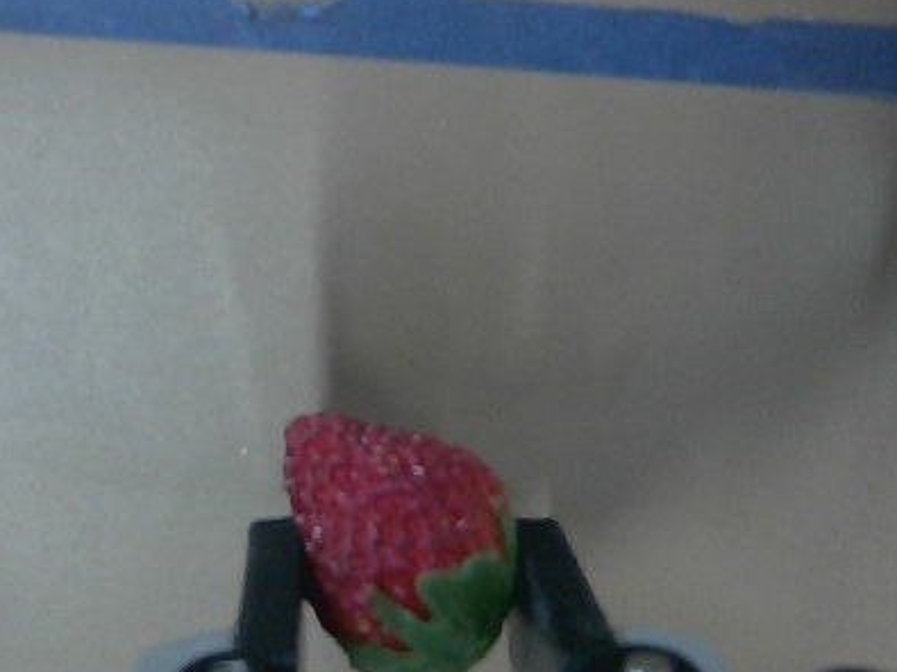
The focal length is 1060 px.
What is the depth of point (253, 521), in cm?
17.0
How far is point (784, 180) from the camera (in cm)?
15.2
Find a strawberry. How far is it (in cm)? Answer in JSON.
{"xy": [405, 523], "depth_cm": 13.8}
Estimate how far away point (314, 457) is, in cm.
14.8
